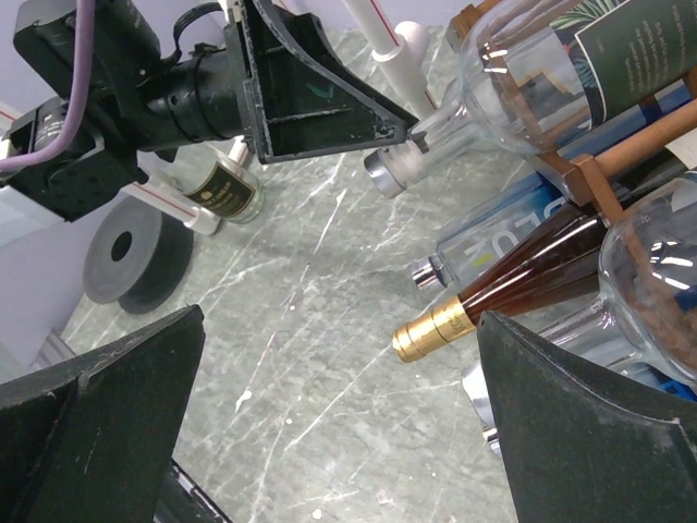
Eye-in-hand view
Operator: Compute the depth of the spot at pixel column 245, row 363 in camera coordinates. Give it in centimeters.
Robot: Its depth is about 63.5 cm.
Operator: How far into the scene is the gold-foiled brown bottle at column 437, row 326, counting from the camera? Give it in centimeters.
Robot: Depth: 34.4 cm.
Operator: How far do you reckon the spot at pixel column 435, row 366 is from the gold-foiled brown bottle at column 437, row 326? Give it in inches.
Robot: Just about 6.4 in.
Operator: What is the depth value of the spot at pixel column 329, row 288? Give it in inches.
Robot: Somewhere near 23.8 in.
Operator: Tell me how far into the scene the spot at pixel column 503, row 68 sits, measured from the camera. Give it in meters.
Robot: I'd estimate 0.257 m.
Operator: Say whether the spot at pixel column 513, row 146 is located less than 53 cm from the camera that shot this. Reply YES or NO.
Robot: YES
